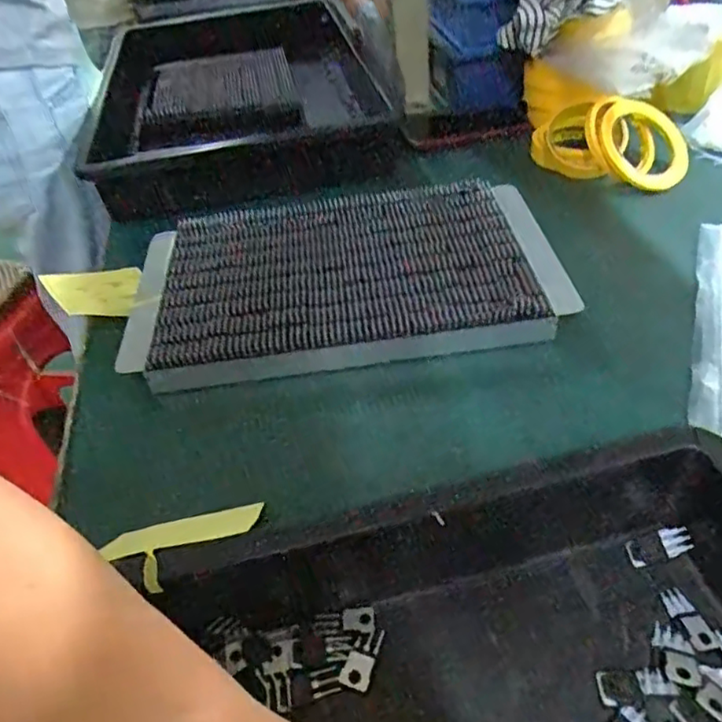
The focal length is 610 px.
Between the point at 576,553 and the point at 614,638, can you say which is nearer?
the point at 614,638

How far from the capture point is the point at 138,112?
96.8 centimetres

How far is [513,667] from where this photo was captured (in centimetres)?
31.8

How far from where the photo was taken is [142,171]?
2.356 ft

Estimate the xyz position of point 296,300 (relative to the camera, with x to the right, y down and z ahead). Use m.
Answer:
(-0.056, -0.053, 0.534)

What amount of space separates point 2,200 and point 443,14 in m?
0.668

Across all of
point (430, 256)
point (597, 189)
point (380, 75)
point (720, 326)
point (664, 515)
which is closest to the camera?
point (664, 515)

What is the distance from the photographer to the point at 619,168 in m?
0.672

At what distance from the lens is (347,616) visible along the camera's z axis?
13.37 inches

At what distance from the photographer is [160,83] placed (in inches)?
42.00

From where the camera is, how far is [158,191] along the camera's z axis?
782mm

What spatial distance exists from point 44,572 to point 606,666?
0.883 feet

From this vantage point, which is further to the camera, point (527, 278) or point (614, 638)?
point (527, 278)

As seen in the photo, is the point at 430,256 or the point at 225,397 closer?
the point at 225,397

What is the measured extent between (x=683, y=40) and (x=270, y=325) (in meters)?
0.560

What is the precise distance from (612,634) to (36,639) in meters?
0.274

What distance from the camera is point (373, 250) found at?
22.85 inches

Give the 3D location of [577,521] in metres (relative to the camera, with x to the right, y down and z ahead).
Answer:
(0.129, 0.095, 0.364)

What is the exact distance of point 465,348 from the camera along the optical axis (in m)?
0.499

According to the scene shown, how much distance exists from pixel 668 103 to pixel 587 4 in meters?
0.165

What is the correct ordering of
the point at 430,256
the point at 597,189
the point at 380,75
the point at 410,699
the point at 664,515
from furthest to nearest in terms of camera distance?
the point at 380,75 → the point at 597,189 → the point at 430,256 → the point at 664,515 → the point at 410,699

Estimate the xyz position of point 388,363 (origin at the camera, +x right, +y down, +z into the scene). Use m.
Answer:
(0.022, 0.002, 0.503)

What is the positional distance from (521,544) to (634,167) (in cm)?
51.4
